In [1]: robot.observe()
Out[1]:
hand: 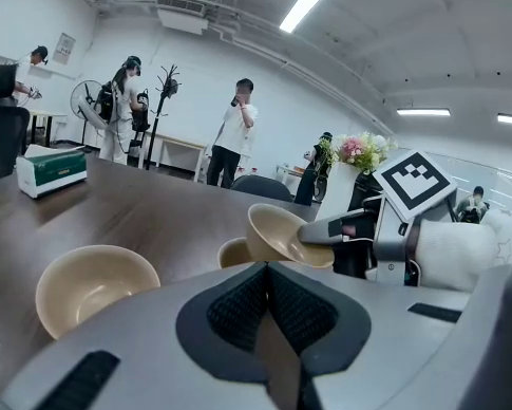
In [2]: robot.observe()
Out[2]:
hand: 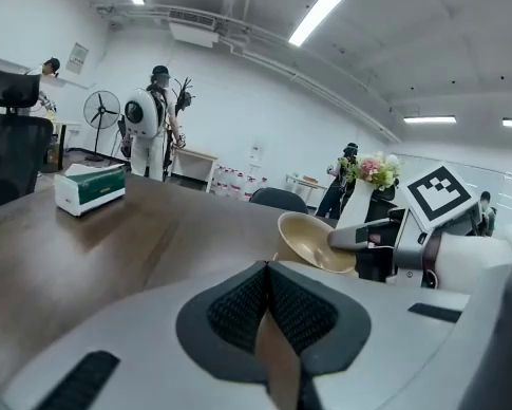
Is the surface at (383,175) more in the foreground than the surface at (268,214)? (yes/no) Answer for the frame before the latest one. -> yes
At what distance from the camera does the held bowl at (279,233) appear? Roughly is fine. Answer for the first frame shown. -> 23 cm
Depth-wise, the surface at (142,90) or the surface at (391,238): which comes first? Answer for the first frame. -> the surface at (391,238)
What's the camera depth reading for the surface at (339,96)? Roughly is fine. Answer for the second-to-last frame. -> 276 cm
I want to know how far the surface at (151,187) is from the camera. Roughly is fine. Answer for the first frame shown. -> 42 cm
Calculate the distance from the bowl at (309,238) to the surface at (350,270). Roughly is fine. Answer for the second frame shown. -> 9 cm
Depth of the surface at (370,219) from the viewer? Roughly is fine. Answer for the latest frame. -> 134 cm
